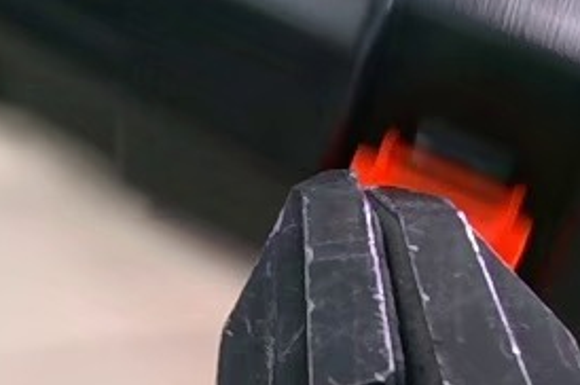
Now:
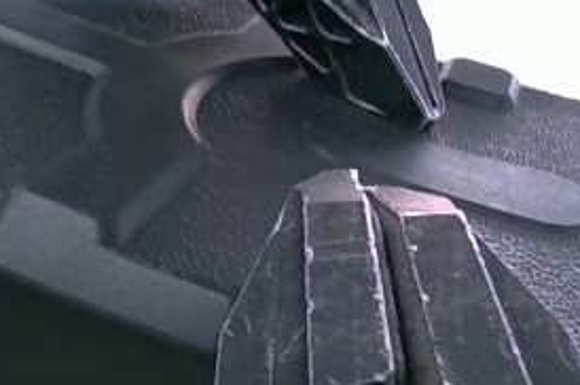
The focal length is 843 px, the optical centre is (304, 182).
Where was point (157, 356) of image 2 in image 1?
[299, 43]
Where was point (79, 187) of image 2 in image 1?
out of view
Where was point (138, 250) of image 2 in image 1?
out of view
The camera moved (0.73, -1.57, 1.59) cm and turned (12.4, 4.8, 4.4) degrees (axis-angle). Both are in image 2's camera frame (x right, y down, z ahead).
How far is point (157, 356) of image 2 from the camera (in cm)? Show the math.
Match in image 1: (299, 43)
Lens distortion: small
With the camera's turn undone = (299, 43) rotated by (-12.4, -4.8, -4.4) degrees = (225, 230)
Shift in y = 230 - 356 = -126 px
Pixels from centre = 230 - 182 = 48 px
Depth = (focal length × move down - pixels from centre × move ahead) / shift = (843 × (-1.57) - 48 × 1.59) / (-126) = (-1323.51 - 76.32) / (-126) = -1399.83 / (-126) = 11.1 cm
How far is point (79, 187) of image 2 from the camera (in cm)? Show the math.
Match in image 1: out of view, so can't triangulate
Depth ≈ 12.3 cm
